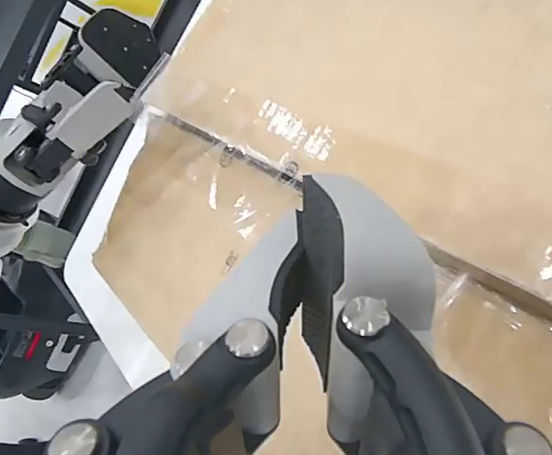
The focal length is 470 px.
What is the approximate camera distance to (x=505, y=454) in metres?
0.07

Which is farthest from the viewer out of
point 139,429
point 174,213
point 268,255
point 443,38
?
point 174,213

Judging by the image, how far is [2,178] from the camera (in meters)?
0.32

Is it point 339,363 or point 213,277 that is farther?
point 213,277

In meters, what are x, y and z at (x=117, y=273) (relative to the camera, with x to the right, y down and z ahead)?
(-0.105, 0.033, 0.321)

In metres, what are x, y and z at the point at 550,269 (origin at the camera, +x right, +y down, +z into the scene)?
(0.089, 0.016, 0.150)

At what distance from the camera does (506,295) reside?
0.537ft

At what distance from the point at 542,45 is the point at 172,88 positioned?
0.784ft

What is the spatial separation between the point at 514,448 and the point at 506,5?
182 mm

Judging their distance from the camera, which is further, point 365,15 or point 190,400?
point 365,15

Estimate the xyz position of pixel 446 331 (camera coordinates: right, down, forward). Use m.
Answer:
(0.062, 0.041, 0.175)

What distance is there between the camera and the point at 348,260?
9.1 cm

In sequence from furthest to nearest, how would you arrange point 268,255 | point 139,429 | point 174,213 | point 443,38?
point 174,213
point 443,38
point 268,255
point 139,429

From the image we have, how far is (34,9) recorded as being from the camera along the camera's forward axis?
681 millimetres

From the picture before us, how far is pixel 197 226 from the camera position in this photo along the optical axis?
27.8 cm

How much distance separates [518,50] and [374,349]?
0.506ft

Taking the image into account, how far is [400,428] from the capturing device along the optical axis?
0.07m

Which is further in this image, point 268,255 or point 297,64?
point 297,64

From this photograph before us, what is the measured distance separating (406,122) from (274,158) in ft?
0.25

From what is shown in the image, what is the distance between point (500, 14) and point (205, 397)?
0.623 feet

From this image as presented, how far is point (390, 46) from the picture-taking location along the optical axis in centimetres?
21.8

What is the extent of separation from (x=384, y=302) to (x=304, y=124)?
165mm

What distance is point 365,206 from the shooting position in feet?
0.32
